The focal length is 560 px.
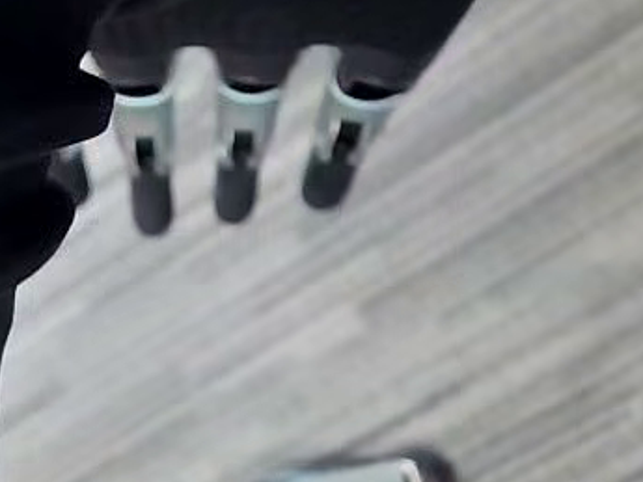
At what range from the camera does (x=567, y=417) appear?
499 mm

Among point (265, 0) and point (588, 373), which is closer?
point (265, 0)

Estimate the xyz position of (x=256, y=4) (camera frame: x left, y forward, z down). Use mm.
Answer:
(10, 87, -35)

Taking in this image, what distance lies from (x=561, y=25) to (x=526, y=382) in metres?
0.322

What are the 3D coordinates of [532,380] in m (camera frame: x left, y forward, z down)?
(-0.170, 0.508, 0.117)

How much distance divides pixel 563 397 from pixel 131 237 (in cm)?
41.8

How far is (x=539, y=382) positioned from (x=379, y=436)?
13.7 cm

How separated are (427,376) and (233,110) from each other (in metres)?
0.417

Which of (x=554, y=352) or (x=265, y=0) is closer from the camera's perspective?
(x=265, y=0)

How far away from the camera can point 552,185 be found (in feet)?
1.779

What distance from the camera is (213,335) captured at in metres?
0.534

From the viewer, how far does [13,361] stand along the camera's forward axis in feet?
1.791

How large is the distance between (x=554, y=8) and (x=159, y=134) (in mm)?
519

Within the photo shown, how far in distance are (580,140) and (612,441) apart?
0.252 m

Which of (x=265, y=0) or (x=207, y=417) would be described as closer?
(x=265, y=0)

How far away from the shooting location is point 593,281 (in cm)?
52.2

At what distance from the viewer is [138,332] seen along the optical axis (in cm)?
54.1

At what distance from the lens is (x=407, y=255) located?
53.9 centimetres

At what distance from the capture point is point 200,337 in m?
0.534

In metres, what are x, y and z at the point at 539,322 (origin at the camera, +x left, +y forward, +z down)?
(-0.178, 0.518, 0.070)

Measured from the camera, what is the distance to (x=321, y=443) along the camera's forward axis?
502mm
